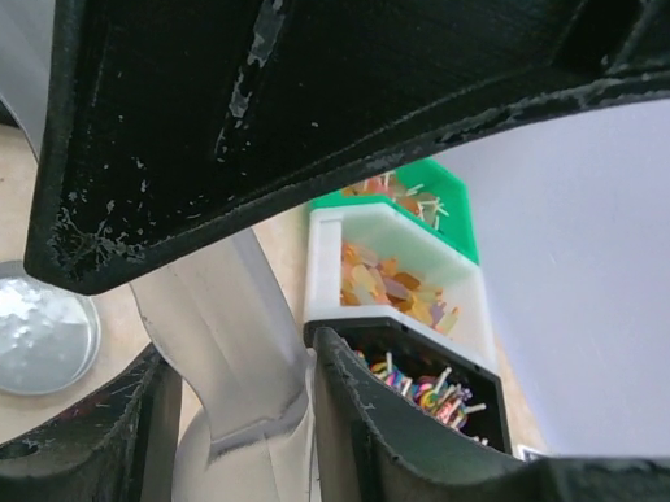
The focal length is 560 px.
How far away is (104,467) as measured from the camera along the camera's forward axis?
0.07m

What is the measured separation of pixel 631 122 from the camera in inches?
25.74

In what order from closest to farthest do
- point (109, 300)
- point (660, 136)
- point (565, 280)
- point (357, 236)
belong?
point (109, 300) → point (357, 236) → point (660, 136) → point (565, 280)

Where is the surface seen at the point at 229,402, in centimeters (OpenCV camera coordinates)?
(-2.2, 3.2, 11.5)

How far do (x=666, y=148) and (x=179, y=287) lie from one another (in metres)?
0.66

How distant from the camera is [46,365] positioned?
31.2 centimetres

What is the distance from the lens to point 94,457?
6.6 cm

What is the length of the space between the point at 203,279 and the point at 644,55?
2.91 inches

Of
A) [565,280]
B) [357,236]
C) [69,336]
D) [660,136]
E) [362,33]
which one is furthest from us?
[565,280]

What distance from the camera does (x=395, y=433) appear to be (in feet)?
0.27

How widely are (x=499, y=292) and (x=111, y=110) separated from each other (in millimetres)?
717

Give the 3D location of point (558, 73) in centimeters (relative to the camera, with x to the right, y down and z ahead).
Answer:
(2.6, -2.1, 6.9)

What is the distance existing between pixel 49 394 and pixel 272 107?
0.991ft

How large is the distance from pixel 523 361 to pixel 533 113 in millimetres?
699

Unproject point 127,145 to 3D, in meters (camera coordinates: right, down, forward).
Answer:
(-0.028, -0.014, 0.073)

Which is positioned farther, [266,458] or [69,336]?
[69,336]

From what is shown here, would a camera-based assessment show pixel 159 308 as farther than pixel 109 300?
No

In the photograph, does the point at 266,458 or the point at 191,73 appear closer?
the point at 191,73

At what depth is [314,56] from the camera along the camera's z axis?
2.70 inches

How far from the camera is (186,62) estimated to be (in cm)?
6.8

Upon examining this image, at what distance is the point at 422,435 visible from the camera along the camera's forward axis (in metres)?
0.08

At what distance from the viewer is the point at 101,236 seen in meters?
0.08
